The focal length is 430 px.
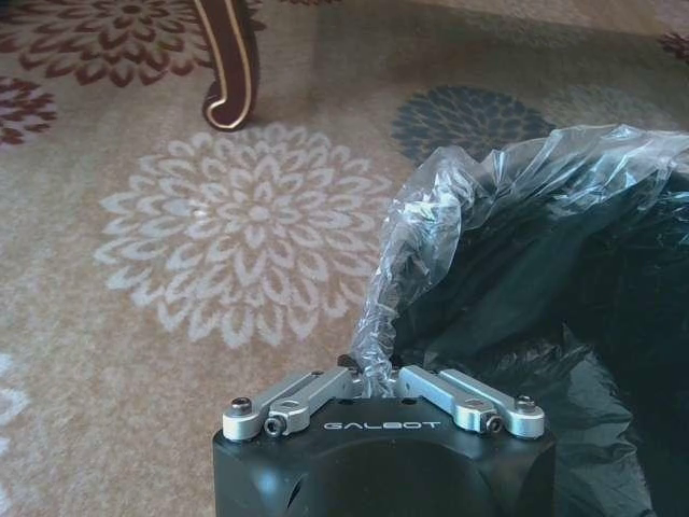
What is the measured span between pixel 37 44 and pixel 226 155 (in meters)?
0.500

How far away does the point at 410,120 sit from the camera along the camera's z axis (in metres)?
0.861

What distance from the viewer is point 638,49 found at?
1197 millimetres

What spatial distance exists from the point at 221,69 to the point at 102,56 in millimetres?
360

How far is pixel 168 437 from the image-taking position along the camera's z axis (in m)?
0.462

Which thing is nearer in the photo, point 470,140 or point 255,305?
point 255,305

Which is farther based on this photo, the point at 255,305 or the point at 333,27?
the point at 333,27

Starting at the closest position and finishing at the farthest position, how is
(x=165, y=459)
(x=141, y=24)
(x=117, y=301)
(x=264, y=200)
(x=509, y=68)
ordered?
(x=165, y=459)
(x=117, y=301)
(x=264, y=200)
(x=141, y=24)
(x=509, y=68)

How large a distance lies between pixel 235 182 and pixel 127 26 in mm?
545

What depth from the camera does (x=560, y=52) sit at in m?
1.122

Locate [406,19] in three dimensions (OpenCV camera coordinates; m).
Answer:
(0.159, -0.649, 1.119)

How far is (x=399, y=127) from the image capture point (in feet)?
2.762

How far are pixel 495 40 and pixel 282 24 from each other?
558mm

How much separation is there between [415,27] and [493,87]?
0.294 meters

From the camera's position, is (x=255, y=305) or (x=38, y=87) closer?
(x=255, y=305)

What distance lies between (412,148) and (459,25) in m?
0.570

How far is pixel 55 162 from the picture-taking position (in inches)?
26.59

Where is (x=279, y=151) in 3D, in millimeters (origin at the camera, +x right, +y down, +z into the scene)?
(-119, -202, 755)

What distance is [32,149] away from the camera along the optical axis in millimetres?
684

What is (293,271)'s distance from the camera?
61.1 centimetres

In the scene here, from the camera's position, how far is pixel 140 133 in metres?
0.739

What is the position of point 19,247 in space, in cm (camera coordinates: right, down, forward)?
(-44.6, -2.4, 57.7)

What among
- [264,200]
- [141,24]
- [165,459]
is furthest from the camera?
[141,24]
